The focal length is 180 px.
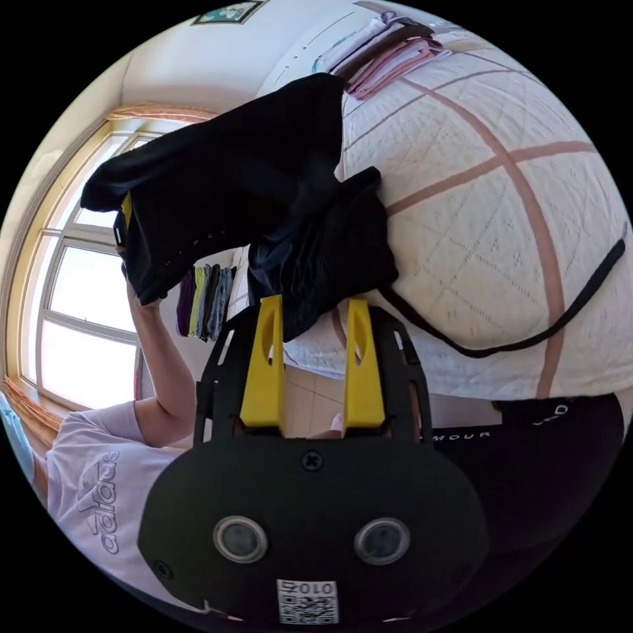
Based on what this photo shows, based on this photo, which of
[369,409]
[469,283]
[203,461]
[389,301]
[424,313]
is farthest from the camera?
[389,301]

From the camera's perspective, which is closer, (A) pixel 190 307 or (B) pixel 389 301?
(B) pixel 389 301

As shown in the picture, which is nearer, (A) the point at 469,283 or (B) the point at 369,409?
(B) the point at 369,409

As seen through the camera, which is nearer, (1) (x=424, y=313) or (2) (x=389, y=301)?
(1) (x=424, y=313)

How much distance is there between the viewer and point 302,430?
4.086 ft

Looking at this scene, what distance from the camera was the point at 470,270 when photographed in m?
0.091

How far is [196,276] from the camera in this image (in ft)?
2.577

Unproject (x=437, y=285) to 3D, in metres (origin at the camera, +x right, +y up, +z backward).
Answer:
(0.085, 0.027, -0.111)

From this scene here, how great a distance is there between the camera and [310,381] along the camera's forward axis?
1291 millimetres

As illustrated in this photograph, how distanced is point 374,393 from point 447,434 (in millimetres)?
167

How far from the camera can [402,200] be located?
0.131 metres

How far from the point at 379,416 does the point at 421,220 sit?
0.141 metres

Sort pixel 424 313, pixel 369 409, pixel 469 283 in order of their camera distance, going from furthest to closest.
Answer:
pixel 424 313
pixel 469 283
pixel 369 409

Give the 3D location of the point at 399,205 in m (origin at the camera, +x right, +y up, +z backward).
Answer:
(0.074, 0.105, -0.133)

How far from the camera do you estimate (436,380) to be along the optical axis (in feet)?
0.460

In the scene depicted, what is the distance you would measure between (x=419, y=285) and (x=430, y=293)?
0.034 ft

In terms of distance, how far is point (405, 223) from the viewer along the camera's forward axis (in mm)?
130

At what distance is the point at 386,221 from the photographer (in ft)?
0.474

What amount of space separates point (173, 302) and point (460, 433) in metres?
1.465

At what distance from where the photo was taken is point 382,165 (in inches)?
5.96

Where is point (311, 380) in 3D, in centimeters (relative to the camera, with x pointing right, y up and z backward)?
(-3.4, -40.3, -128.6)

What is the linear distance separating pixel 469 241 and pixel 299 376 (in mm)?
1431

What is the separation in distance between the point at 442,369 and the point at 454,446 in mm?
81
